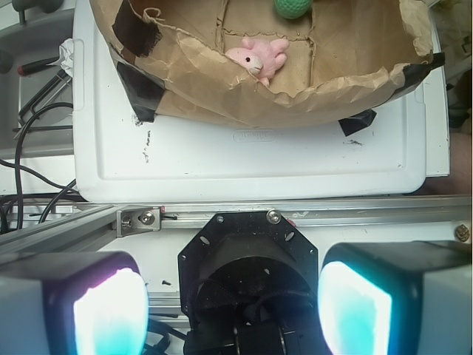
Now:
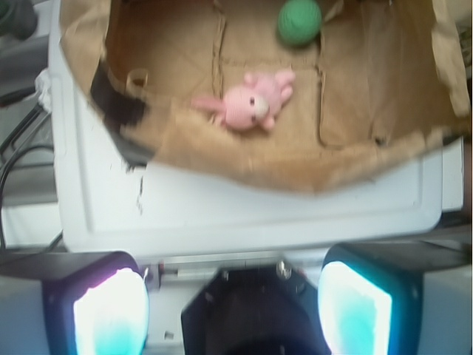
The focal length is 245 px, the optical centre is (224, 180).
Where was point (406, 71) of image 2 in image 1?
[387, 40]
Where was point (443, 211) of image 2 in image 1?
[427, 175]
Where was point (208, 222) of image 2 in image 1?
[207, 173]
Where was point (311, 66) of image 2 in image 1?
[304, 38]
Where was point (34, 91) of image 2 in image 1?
[57, 58]
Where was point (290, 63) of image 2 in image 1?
[285, 35]
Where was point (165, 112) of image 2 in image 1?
[173, 36]
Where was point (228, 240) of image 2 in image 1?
[224, 190]
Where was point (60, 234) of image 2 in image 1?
[74, 180]
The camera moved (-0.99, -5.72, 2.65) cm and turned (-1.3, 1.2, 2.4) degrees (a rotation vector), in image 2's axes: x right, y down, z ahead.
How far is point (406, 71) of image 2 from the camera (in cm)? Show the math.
In image 1: (387, 40)
Lens distortion: too large to triangulate
Estimated depth: about 20.7 cm
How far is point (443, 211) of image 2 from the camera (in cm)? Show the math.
In image 1: (427, 175)
Lens distortion: too large to triangulate
Estimated depth: about 25.7 cm
